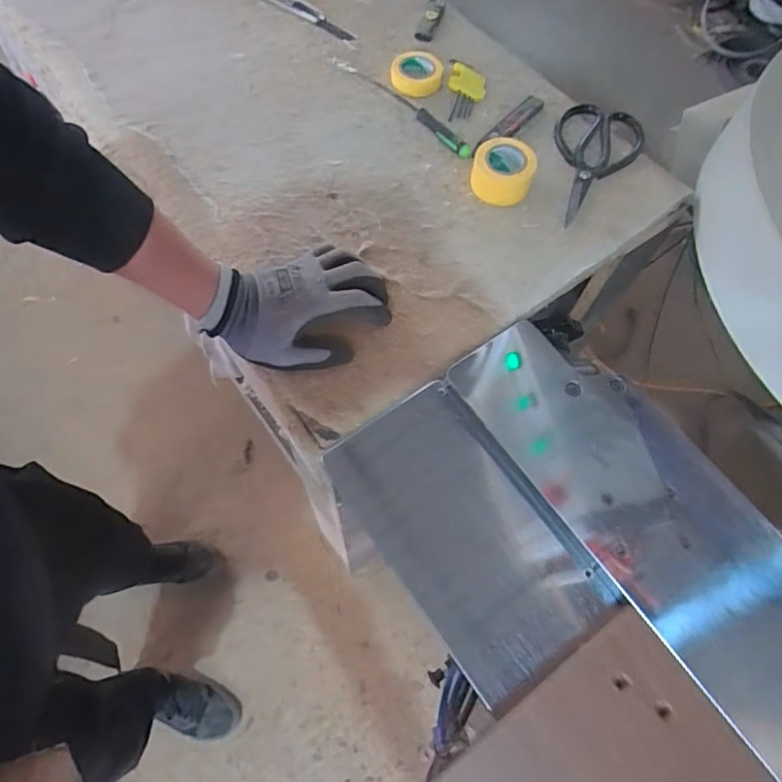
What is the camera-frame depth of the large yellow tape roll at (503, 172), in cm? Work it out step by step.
Edges: (502, 137), (502, 207)
Real span parallel to the image plane: about 7.7 cm
Span in the image = 207 - 137 = 70 px
Focal length: about 550 px
Distance from the camera = focal length * real span / span in the image = 550 * 7.7 / 70 = 60.5 cm
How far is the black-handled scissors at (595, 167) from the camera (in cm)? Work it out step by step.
Edges: (564, 217), (645, 137)
Real span parallel to the image plane: about 12.8 cm
Span in the image = sqrt((645 - 564)^2 + (217 - 137)^2) = 114 px
Distance from the camera = focal length * real span / span in the image = 550 * 12.8 / 114 = 61.8 cm
